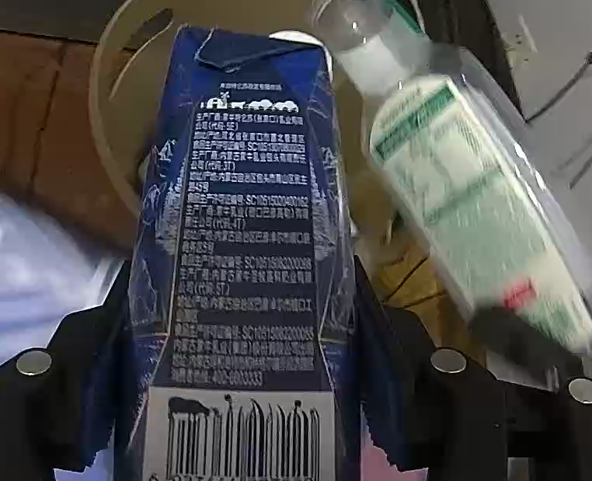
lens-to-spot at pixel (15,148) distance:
39 cm
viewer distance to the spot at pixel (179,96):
11 cm
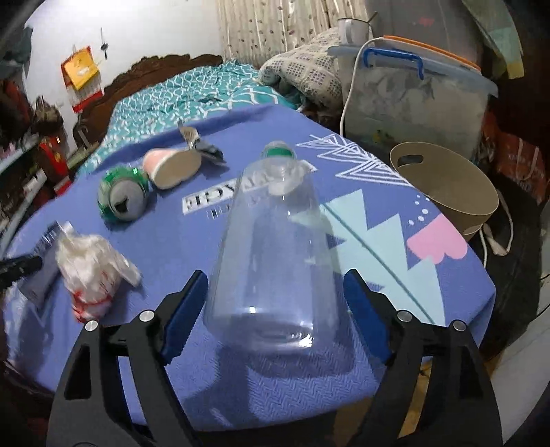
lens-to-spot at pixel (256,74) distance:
140 cm
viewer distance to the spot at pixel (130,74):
138 cm
